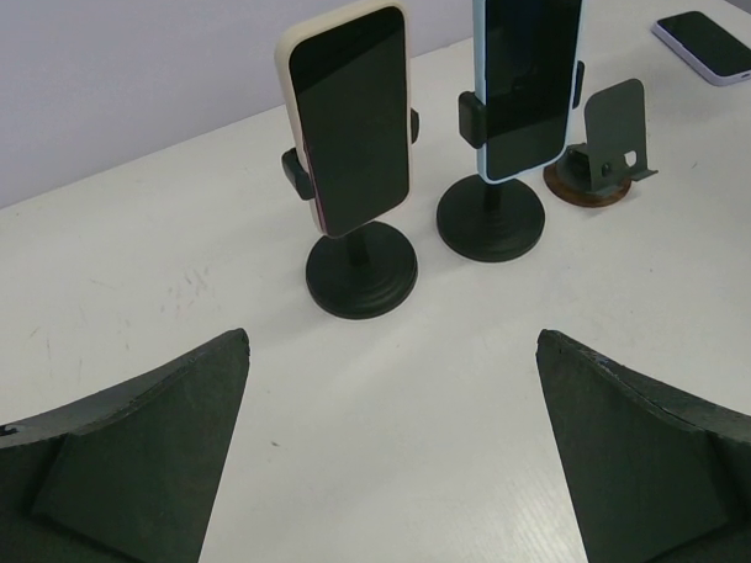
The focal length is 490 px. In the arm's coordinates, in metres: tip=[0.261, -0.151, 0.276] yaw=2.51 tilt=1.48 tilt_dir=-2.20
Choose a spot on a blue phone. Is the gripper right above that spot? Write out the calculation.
Blue phone: at (527, 21)
Where the gripper would land: (427, 501)
Error right in the image ~ 0.080 m
Error up in the image ~ 0.233 m
Image right, in the arm's axes = (cos(yaw), sin(yaw)) = (cos(2.51), sin(2.51)) = (-0.807, 0.590)
Image up, in the arm's axes = (-sin(yaw), cos(yaw)) = (-0.590, -0.807)
Move = error right * image right + error up * image up = 0.080 * (-0.807, 0.590) + 0.233 * (-0.590, -0.807) = (-0.202, -0.141) m
Target = tip + move = (0.261, -0.151) + (-0.202, -0.141) = (0.059, -0.292) m
Distance to move = sqrt((-0.202)**2 + (-0.141)**2) = 0.246 m
Lined up (within 0.02 m)? 0.246 >= 0.02, so no
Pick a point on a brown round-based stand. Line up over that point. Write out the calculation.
Brown round-based stand: at (565, 178)
Where the gripper would land: (427, 501)
Error right in the image ~ 0.161 m
Error up in the image ~ 0.319 m
Image right, in the arm's axes = (cos(yaw), sin(yaw)) = (cos(2.51), sin(2.51)) = (-0.807, 0.590)
Image up, in the arm's axes = (-sin(yaw), cos(yaw)) = (-0.590, -0.807)
Move = error right * image right + error up * image up = 0.161 * (-0.807, 0.590) + 0.319 * (-0.590, -0.807) = (-0.318, -0.162) m
Target = tip + move = (0.261, -0.151) + (-0.318, -0.162) = (-0.057, -0.313) m
Distance to move = sqrt((-0.318)**2 + (-0.162)**2) = 0.357 m
Lined up already (within 0.02 m)? 0.357 >= 0.02, so no
